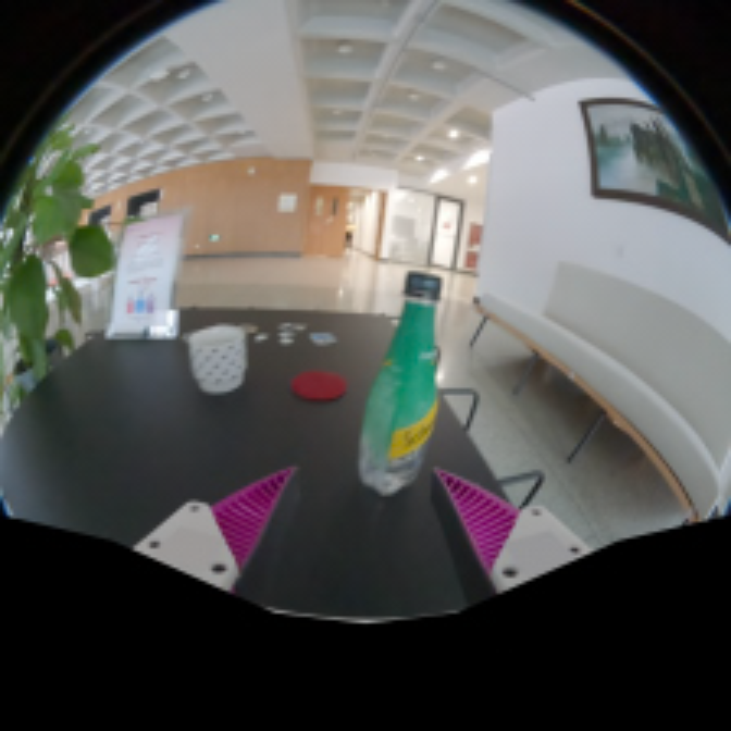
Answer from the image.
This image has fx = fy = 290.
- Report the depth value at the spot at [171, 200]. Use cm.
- It's 507.2cm away.
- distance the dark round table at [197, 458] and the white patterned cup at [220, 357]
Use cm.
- approx 15.7cm
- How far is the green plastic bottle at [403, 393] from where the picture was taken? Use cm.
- Estimated at 22.6cm.
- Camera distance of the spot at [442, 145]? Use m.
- That's 4.403m.
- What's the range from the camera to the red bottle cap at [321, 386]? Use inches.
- It's about 18.0in away.
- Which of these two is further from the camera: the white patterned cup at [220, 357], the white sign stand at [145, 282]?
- Looks like the white sign stand.
